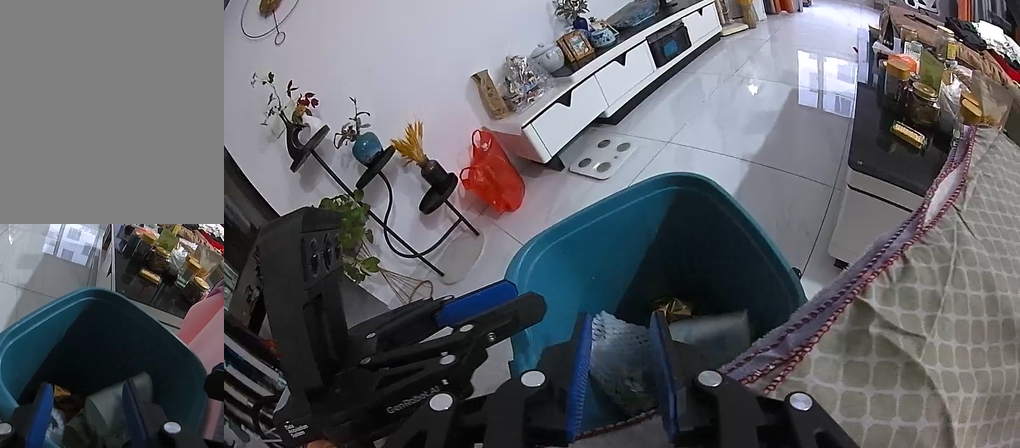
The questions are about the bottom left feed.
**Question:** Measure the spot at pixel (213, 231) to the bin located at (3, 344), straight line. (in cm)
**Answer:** About 285.2 centimetres apart.

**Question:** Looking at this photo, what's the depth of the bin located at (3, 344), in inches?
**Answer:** I'd say 6.2 inches.

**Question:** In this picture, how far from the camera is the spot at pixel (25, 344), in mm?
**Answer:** Depth: 193 millimetres.

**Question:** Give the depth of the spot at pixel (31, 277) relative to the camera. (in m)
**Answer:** About 1.186 metres from the camera.

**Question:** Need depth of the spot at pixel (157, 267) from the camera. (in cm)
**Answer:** I'd say 93.0 centimetres.

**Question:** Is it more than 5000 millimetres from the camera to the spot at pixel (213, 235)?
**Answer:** no

